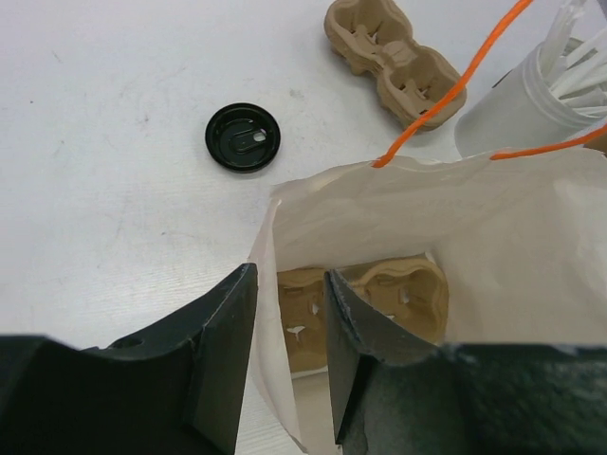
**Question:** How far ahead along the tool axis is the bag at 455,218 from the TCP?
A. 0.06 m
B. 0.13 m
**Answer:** B. 0.13 m

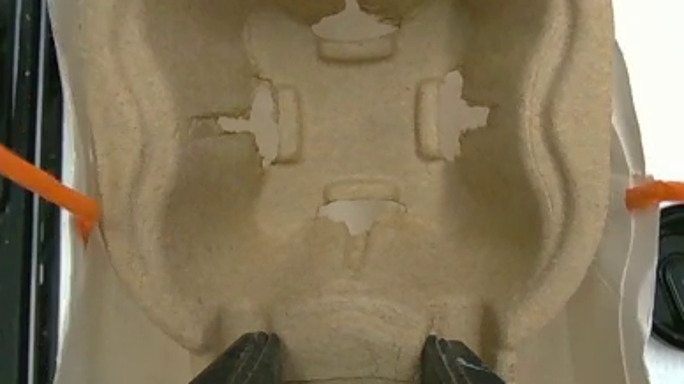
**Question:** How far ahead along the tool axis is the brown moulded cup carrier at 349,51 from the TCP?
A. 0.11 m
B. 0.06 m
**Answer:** B. 0.06 m

